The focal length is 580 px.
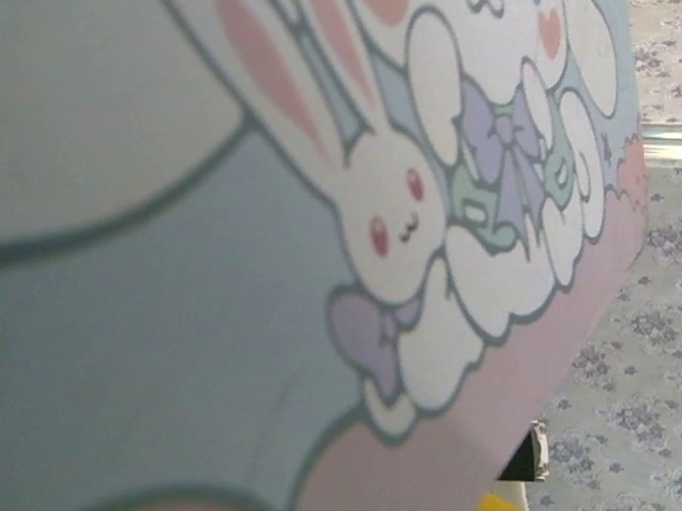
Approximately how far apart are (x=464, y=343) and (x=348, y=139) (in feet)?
0.09

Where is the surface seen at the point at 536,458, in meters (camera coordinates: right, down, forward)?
(0.069, 0.072, 0.208)

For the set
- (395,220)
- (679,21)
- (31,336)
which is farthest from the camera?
(679,21)

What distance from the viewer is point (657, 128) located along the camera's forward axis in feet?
2.58

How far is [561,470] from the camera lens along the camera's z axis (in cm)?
69.3

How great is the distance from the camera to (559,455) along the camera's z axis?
701 millimetres

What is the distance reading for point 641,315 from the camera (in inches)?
28.86

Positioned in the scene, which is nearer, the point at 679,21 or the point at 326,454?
the point at 326,454

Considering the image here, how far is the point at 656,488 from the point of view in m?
0.66

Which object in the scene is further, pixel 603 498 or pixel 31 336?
pixel 603 498

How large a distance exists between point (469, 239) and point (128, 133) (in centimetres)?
4.0

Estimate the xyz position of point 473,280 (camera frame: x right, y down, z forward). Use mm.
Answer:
(15, 3, 67)

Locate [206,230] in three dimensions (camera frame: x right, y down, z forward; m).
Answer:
(-0.011, -0.002, 0.045)

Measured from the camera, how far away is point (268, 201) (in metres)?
0.05

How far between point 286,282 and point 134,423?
0.66 inches

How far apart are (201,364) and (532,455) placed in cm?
19.1

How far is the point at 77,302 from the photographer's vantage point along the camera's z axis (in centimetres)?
3.8

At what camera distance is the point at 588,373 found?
28.63 inches

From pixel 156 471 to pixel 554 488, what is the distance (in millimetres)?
744

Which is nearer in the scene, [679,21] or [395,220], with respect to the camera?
[395,220]

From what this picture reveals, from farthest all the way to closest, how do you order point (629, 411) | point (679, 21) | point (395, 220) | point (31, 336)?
point (629, 411), point (679, 21), point (395, 220), point (31, 336)

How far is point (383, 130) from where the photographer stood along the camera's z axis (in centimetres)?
5.8

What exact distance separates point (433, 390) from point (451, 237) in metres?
0.02
